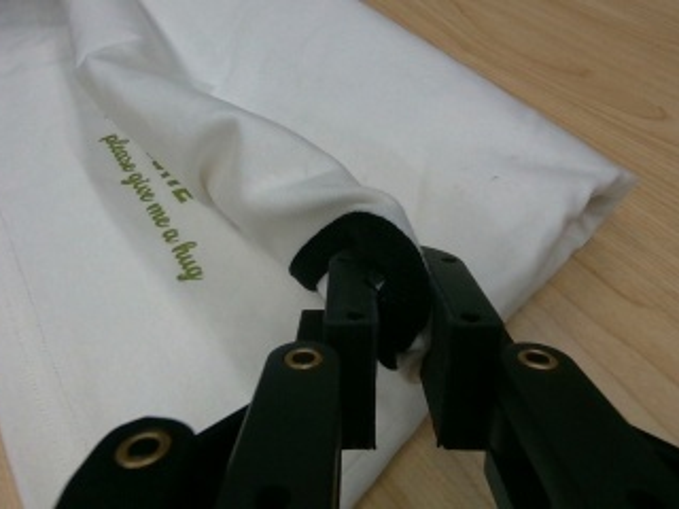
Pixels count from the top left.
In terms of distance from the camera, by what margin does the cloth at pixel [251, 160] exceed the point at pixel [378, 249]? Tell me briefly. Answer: That's about 6.2cm.
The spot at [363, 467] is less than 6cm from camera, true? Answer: No.
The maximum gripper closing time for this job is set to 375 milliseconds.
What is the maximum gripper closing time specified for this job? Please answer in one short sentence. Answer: The maximum gripper closing time is 375 milliseconds.
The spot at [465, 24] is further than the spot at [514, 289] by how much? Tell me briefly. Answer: It's 12.5cm farther away.
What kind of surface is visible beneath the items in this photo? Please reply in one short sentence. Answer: The surface is light brown with a wood-grain appearance.
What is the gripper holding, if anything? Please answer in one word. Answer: Fabric
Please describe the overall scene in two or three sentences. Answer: A black gripper with brass-coloured rings at its joints is grasping part of a folded white fabric item near a black-trimmed edge. The fabric bears green lettering that includes the words "please give me a hug". It lies on a light brown surface with a wood grain.
